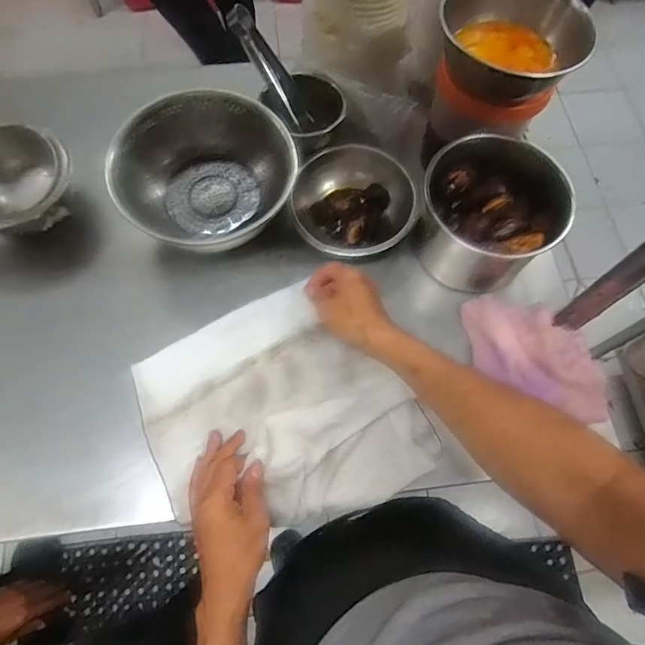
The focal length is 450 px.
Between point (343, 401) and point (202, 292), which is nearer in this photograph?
point (343, 401)

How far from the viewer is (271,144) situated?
58.5cm

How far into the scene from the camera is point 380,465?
0.516m

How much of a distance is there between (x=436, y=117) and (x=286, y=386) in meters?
0.421

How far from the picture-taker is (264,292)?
616mm

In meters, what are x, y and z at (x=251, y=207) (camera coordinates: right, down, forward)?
(-0.100, -0.161, 0.624)

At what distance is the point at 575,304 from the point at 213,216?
47.5 cm

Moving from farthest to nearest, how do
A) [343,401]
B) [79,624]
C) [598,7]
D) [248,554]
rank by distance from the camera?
[598,7] > [79,624] > [343,401] > [248,554]

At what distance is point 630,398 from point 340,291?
47.96 inches

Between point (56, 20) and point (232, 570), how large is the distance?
238.4 cm

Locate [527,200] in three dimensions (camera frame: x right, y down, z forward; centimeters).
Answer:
(26.0, -15.5, 56.5)

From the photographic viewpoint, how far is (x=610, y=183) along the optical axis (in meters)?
1.697

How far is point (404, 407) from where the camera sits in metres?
0.528

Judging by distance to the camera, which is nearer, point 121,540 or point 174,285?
point 174,285

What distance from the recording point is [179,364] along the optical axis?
0.558 metres

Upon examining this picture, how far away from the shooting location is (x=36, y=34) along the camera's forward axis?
6.251 ft

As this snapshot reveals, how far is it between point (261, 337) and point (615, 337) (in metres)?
1.213

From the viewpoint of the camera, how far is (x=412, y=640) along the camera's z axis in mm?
295

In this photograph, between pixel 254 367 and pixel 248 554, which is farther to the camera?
pixel 254 367

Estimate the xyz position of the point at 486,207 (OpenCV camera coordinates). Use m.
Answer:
(0.203, -0.142, 0.549)

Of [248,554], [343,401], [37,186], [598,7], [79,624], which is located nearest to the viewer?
[248,554]

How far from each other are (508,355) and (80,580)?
1282 mm

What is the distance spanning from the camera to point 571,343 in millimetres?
537
